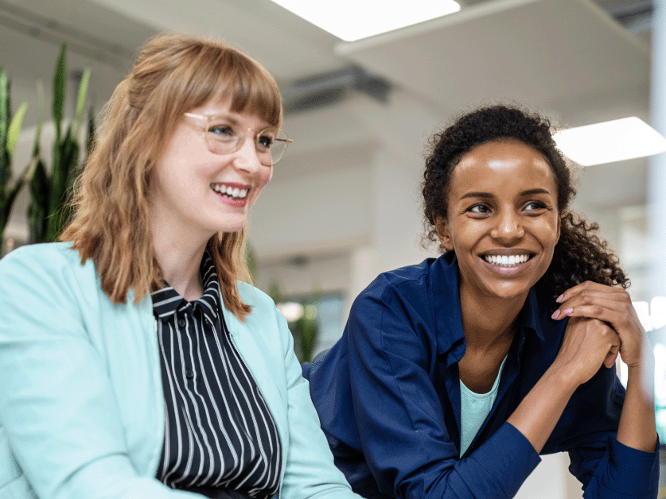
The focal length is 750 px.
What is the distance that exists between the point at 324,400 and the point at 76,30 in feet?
14.8

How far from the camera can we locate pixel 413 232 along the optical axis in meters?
6.33

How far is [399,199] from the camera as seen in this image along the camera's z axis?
21.4 ft

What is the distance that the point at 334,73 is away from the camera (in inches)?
238

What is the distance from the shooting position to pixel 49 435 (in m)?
0.87

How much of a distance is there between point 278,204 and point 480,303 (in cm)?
656

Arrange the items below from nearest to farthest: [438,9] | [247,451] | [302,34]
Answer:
[247,451] → [438,9] → [302,34]

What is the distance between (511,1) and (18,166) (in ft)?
15.4

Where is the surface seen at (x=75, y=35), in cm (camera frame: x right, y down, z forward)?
(-180, -151, 534)

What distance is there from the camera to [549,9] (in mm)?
4077

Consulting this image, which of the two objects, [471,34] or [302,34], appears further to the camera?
[302,34]

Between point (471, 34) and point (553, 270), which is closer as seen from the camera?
point (553, 270)

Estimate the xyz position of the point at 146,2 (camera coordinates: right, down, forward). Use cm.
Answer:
(-117, -156, 477)

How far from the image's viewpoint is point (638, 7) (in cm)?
460

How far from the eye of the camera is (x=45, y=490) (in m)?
0.87

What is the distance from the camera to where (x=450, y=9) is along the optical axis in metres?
4.19

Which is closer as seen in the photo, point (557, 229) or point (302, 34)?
point (557, 229)

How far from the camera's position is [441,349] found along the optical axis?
4.75ft

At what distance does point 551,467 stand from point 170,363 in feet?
7.27

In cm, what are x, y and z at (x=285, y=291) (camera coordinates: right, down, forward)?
(-70, 62, 1109)

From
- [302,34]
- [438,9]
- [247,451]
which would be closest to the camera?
[247,451]

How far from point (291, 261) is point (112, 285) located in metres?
10.1

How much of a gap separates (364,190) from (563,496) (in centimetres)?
461
